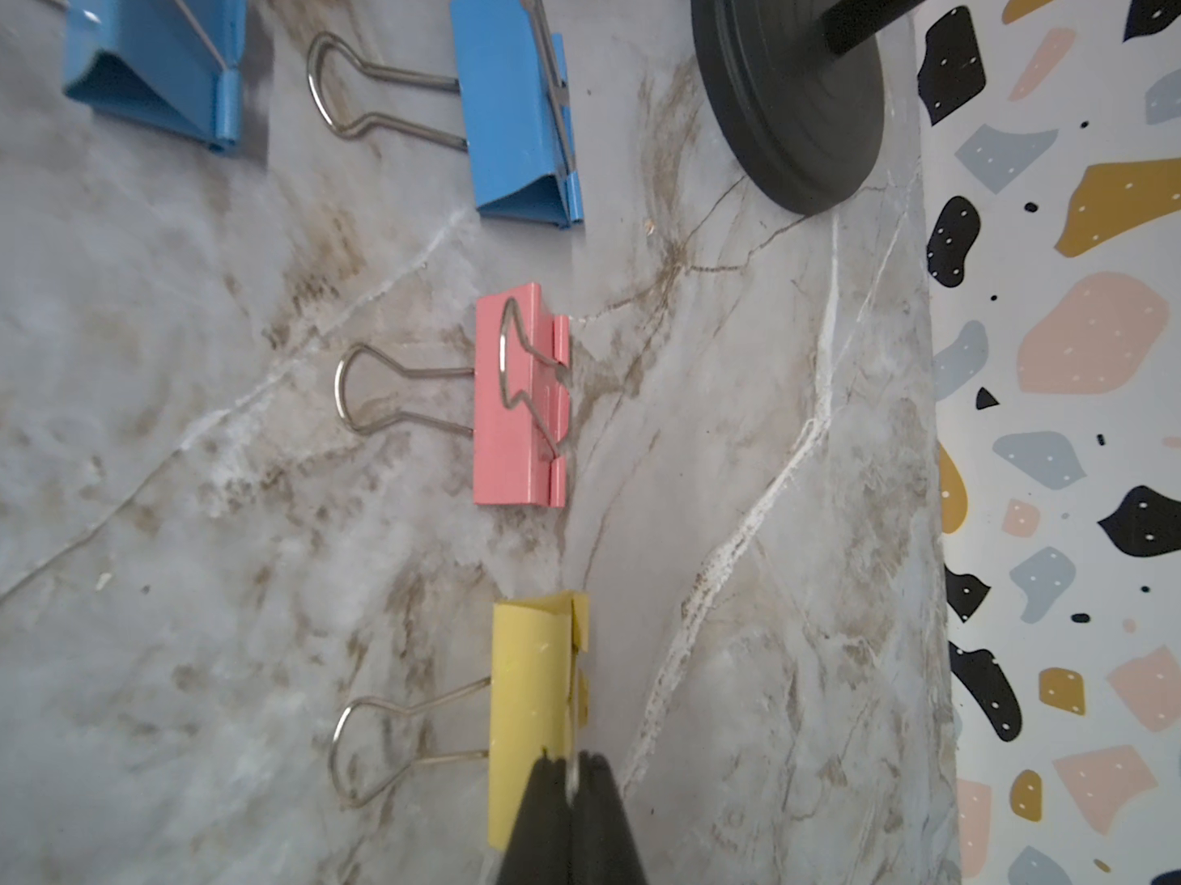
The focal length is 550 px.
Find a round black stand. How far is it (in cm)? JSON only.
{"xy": [787, 48], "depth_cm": 20.4}
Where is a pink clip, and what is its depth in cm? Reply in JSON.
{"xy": [522, 339], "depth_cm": 13.3}
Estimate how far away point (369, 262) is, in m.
0.132
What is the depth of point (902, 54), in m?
0.301
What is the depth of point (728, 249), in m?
0.209
